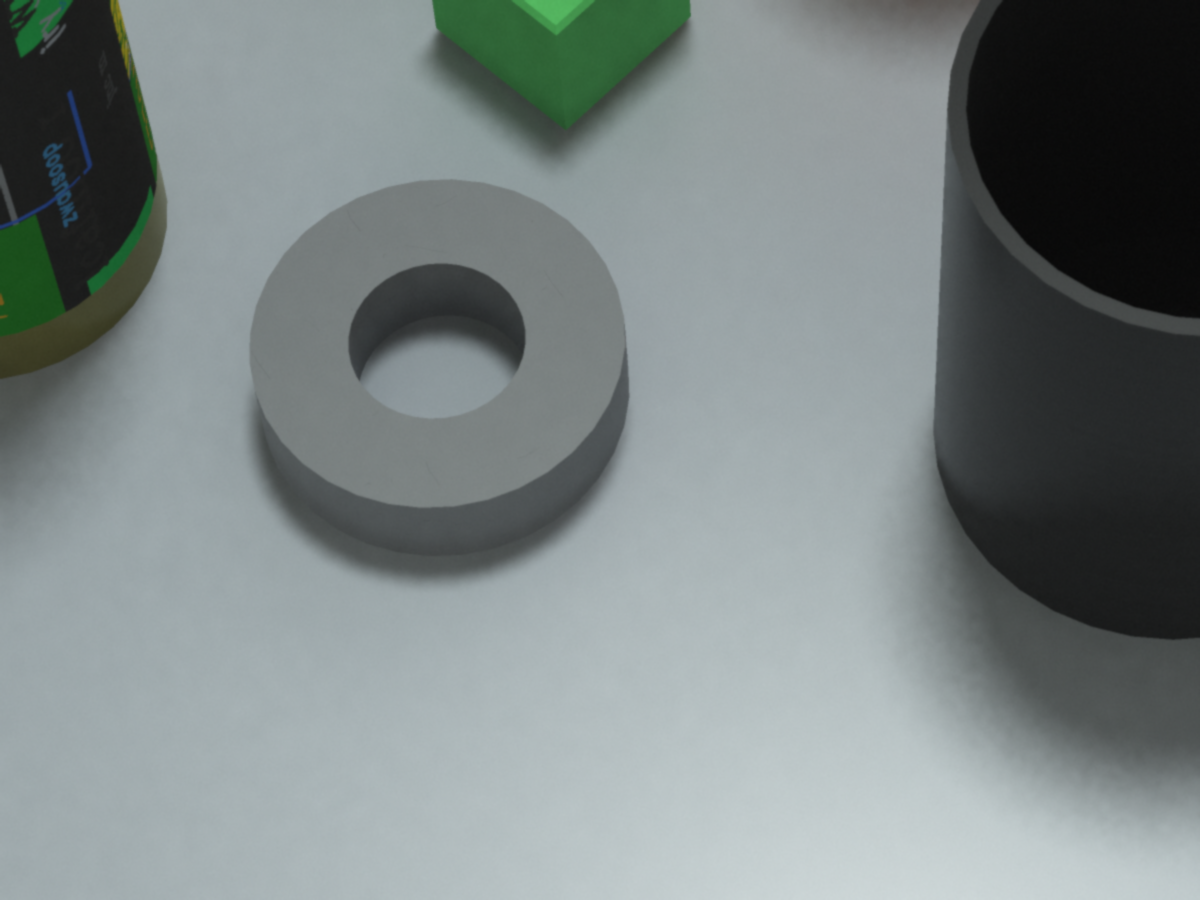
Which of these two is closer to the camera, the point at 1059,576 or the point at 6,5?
the point at 6,5

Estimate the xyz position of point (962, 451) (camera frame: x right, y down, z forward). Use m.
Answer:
(0.063, 0.000, 0.765)

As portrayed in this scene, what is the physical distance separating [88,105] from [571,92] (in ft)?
0.339

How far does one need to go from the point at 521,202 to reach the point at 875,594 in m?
0.097

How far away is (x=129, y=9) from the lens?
84.8 centimetres

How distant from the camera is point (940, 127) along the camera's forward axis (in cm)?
82.7

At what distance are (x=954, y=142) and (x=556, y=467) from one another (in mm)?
113

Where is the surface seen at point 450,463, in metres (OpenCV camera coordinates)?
(-0.026, 0.002, 0.777)

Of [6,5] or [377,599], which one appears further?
[377,599]

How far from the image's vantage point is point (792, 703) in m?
0.772

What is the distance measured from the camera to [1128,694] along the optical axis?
770 mm

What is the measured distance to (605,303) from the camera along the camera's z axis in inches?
31.12

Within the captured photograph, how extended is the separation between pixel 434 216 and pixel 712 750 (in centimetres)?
11.2

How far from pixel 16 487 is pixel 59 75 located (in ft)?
0.297

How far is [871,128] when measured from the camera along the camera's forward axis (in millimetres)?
828

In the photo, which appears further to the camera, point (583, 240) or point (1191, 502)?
point (583, 240)

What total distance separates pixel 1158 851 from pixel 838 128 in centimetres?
15.7

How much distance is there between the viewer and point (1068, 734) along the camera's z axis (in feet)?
2.517

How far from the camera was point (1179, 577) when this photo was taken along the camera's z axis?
2.471 ft

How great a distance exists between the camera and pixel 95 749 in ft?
2.541

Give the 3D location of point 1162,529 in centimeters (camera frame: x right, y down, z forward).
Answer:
(9.5, 1.3, 73.8)
